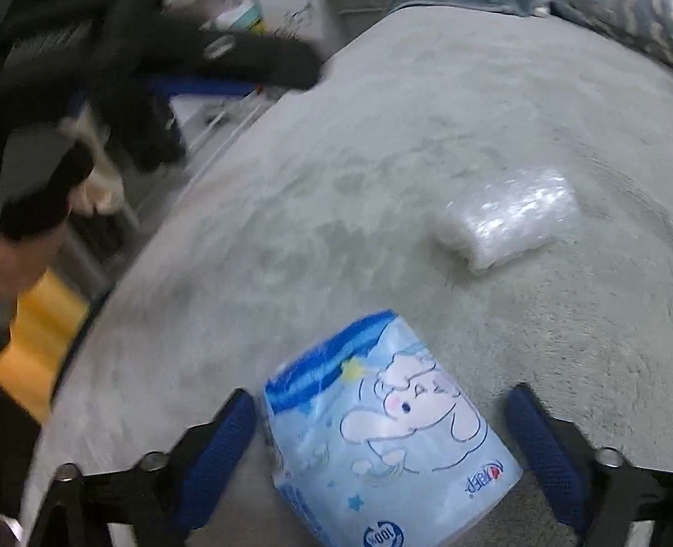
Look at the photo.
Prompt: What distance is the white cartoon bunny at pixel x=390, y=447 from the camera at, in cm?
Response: Approximately 8.8 centimeters.

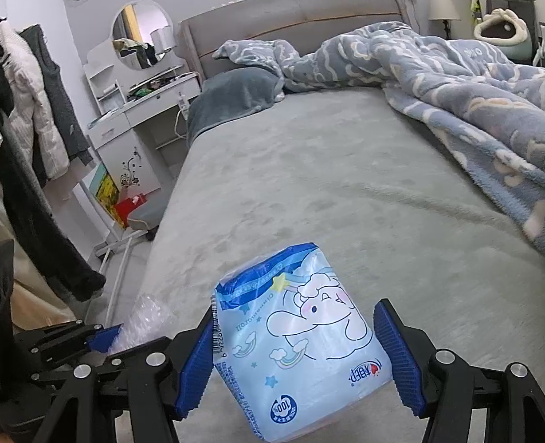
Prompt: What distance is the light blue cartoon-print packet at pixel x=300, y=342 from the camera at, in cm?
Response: Approximately 9.0 centimeters.

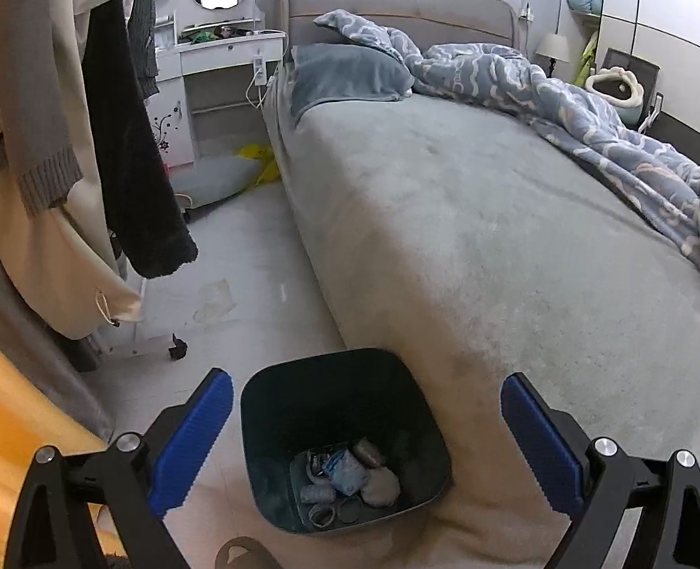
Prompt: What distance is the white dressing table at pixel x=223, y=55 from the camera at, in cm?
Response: Approximately 117.9 centimeters.

